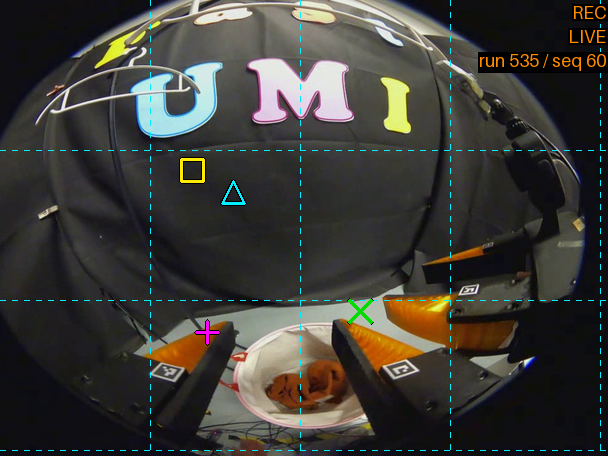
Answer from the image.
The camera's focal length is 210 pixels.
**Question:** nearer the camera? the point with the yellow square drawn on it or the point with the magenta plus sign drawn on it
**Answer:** The point with the magenta plus sign drawn on it sits closer.

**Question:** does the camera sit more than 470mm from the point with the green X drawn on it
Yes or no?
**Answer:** yes

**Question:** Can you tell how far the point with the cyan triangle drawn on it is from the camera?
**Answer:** 595mm from the camera.

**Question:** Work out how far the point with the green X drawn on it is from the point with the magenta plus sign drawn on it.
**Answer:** ~911mm

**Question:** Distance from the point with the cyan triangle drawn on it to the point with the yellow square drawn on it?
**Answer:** My estimate is 153mm.

